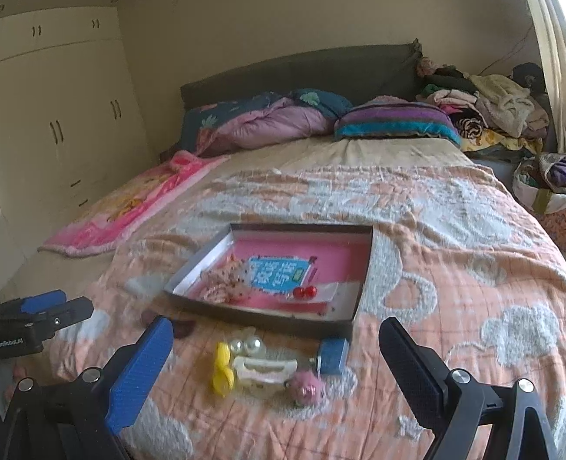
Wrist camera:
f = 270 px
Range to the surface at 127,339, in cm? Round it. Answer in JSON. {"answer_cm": 36}
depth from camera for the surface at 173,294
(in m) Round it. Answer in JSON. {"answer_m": 0.38}
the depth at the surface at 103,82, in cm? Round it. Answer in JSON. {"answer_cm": 200}
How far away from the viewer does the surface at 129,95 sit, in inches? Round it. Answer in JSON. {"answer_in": 93}
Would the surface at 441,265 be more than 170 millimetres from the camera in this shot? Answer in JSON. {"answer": true}
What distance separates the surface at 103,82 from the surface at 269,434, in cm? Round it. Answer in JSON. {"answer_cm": 313}
